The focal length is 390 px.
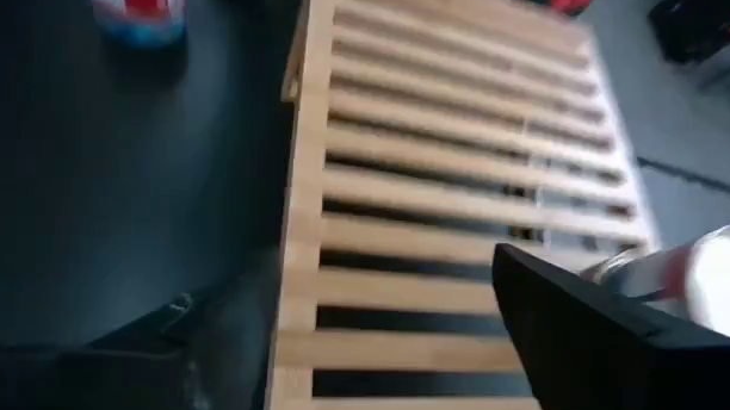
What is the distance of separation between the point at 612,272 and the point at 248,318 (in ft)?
0.569

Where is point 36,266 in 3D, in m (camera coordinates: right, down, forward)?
(-0.243, 0.045, 0.279)

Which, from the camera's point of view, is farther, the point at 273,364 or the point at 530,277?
the point at 273,364

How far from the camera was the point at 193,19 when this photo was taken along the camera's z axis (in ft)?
1.362

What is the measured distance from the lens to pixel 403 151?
0.222 metres

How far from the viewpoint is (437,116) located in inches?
9.54

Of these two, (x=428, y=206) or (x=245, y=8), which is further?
(x=245, y=8)

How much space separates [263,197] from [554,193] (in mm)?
245

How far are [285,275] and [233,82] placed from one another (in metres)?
0.297

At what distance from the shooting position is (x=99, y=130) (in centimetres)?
33.4

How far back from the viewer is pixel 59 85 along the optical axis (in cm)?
33.7

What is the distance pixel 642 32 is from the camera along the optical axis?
271.3 cm

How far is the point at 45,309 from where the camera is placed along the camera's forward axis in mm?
271

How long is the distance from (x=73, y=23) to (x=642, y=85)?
2.934 m

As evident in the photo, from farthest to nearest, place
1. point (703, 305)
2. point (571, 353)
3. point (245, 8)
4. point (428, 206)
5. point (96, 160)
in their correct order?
point (245, 8), point (96, 160), point (428, 206), point (703, 305), point (571, 353)

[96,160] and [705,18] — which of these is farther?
[705,18]

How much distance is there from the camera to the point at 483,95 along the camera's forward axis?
264 mm

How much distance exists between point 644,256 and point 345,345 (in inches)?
5.49

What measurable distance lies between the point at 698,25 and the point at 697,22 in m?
0.028

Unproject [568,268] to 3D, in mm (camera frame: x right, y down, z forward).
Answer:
(120, 37, 230)

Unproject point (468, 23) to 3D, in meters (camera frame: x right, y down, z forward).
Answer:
(0.079, -0.139, 0.293)

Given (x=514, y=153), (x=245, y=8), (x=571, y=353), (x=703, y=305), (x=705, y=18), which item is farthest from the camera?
(x=705, y=18)

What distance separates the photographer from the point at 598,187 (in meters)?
0.269
